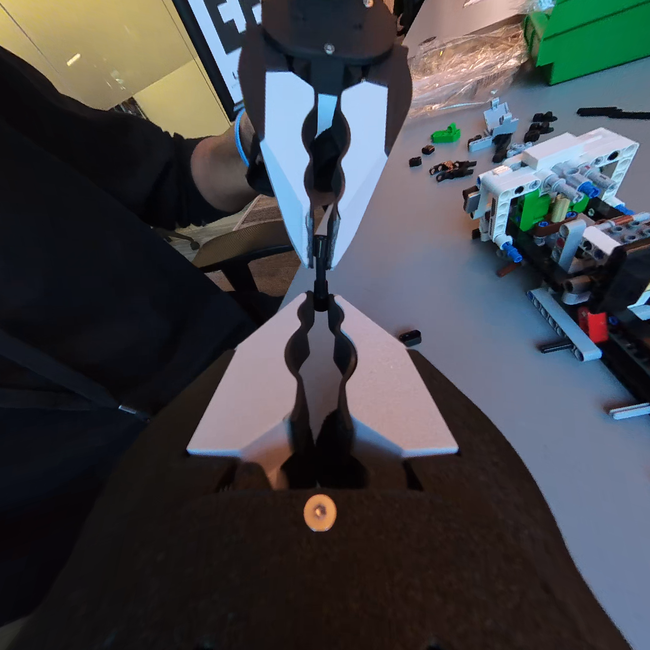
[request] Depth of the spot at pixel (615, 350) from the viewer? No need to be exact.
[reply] 0.14 meters.
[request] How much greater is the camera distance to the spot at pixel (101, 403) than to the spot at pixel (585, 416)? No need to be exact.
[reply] 0.10 meters.
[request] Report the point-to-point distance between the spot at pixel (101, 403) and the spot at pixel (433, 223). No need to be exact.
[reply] 0.35 meters.
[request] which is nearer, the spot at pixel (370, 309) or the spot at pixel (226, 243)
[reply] The spot at pixel (370, 309).
